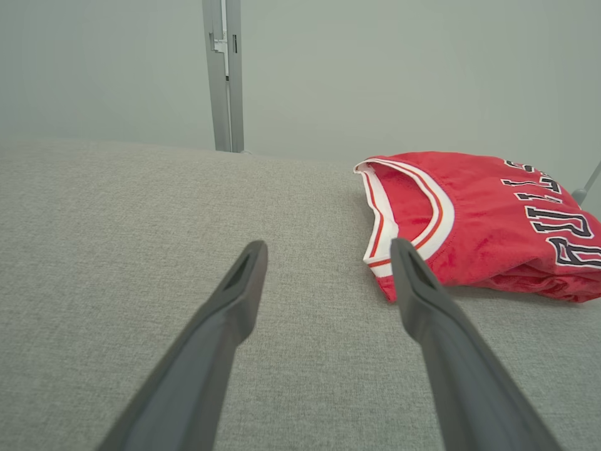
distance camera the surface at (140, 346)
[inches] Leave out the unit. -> 7.9
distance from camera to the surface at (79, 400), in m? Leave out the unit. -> 0.176
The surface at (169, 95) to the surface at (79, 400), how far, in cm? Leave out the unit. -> 71.9
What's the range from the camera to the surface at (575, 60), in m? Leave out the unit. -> 0.635
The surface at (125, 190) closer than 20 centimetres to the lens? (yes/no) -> No.
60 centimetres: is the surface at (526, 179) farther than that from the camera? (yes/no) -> No.
